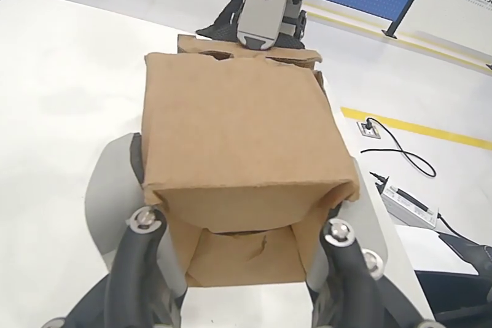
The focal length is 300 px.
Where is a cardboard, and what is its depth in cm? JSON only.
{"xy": [247, 162], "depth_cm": 9.6}
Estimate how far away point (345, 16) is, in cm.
297.7
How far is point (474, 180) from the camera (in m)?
1.628
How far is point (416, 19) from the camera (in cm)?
300.3
